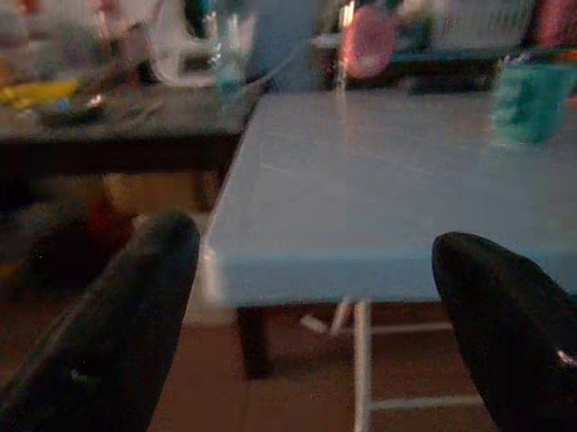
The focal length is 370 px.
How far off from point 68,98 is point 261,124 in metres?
0.462

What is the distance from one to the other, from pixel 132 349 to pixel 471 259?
7.2 centimetres

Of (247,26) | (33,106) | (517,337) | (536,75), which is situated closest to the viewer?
(517,337)

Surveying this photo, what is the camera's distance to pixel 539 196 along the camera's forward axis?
32.6 centimetres

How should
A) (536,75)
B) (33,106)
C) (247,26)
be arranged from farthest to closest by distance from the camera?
(247,26)
(33,106)
(536,75)

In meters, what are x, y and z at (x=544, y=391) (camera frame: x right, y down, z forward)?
(0.042, 0.029, 0.060)

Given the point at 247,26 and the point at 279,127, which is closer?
the point at 279,127

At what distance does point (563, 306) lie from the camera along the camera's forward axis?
0.063 meters

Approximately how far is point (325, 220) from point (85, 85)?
956mm

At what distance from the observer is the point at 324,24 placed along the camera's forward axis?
39.05 inches

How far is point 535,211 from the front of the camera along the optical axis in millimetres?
299

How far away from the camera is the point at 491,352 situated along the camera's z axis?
74 millimetres

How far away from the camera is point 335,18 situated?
963mm

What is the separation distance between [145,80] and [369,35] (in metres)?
0.689

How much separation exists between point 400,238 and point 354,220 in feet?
0.139

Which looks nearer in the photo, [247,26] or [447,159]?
[447,159]

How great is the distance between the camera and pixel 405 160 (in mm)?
422

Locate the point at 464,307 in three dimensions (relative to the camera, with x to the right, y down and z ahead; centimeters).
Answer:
(4.0, 2.2, 8.5)

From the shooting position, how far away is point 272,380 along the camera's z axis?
952mm

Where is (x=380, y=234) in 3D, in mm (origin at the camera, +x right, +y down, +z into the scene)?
(67, 15, 276)

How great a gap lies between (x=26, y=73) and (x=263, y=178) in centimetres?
103.0

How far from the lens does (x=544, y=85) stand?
39.5cm

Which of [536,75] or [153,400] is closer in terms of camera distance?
[153,400]
